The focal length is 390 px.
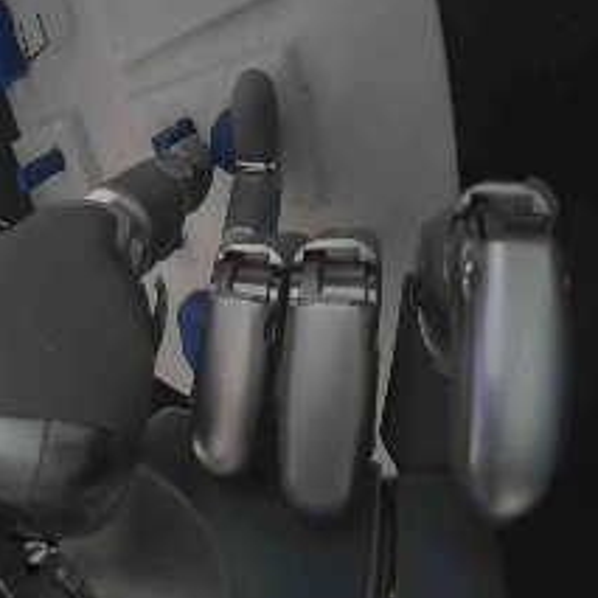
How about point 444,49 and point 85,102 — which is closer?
point 444,49

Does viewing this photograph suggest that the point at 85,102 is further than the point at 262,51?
Yes

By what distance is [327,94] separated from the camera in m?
0.129

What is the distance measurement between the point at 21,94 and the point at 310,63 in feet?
0.968

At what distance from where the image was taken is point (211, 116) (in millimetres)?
151

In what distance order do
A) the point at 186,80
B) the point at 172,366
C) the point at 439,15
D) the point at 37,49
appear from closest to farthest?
1. the point at 439,15
2. the point at 186,80
3. the point at 37,49
4. the point at 172,366

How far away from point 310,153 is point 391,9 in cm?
5.2

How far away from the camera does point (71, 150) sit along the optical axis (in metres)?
0.226

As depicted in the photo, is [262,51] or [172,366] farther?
[172,366]

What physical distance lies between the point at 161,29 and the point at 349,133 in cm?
8.9

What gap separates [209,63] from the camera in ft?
0.483

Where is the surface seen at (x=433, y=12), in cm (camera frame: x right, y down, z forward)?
(4.3, -6.3, 9.7)

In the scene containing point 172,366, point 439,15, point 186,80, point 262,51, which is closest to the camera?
point 439,15

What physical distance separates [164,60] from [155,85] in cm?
1.5

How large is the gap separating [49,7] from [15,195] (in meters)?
0.317

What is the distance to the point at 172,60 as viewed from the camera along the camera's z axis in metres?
0.156

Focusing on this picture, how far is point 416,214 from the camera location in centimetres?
13.5

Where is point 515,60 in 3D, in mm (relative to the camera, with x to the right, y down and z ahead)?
(67, -50, 98)

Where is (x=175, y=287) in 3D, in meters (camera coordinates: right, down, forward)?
(-0.083, -0.005, 0.253)

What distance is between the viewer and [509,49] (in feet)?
0.318

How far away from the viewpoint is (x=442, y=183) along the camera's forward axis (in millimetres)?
124

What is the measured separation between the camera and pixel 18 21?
18.1cm
